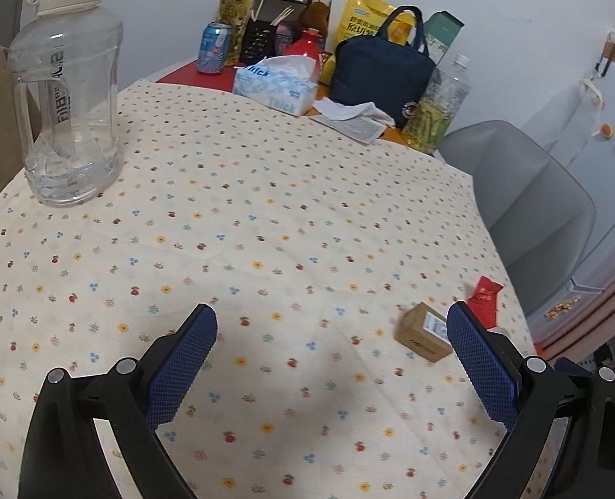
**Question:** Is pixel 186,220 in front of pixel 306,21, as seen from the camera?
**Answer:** Yes

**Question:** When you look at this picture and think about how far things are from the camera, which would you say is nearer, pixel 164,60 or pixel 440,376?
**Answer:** Pixel 440,376

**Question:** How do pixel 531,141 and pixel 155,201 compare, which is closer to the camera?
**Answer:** Pixel 155,201

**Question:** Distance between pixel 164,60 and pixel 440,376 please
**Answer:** 1137 mm

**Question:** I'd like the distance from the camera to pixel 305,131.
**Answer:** 442 mm

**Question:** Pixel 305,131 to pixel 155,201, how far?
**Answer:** 278 mm

